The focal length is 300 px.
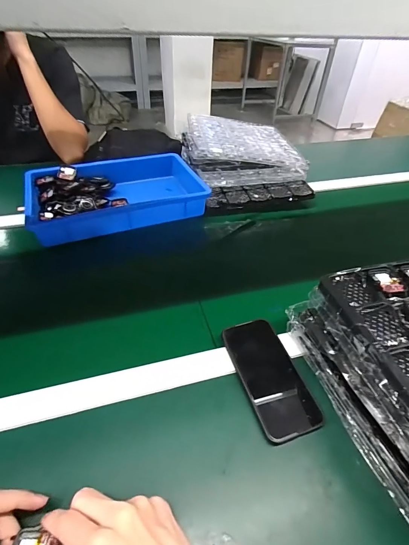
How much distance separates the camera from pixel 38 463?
34.9cm

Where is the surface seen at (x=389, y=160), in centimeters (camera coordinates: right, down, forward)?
(123.4, -74.7, 202.0)

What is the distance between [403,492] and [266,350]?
19.9 centimetres

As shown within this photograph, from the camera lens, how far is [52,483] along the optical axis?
0.343m

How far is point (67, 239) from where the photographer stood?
0.600 m

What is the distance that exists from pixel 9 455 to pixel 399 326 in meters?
0.471

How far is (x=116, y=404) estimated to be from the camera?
0.387m

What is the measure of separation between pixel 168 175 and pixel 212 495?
2.371 ft

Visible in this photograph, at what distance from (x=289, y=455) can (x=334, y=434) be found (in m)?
0.065

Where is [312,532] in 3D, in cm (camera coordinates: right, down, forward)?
(10.7, 25.9, 30.2)

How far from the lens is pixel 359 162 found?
2.189 meters

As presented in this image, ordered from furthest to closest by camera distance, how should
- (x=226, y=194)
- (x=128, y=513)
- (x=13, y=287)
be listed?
(x=13, y=287) → (x=226, y=194) → (x=128, y=513)

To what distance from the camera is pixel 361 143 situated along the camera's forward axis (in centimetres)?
213.3

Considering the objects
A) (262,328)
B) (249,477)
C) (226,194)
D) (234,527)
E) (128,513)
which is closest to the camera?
(128,513)

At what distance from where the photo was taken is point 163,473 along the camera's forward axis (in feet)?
1.106

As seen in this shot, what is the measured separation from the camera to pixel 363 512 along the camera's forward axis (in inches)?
12.35

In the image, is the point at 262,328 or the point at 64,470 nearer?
the point at 64,470

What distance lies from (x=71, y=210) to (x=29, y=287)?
73.7 centimetres

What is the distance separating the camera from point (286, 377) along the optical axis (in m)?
0.388

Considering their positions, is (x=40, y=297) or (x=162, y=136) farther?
(x=40, y=297)

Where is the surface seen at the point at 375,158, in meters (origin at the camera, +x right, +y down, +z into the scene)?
(1.175, -0.784, 2.084)

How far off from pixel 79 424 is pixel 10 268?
35.48 inches

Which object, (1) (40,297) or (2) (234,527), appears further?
(1) (40,297)
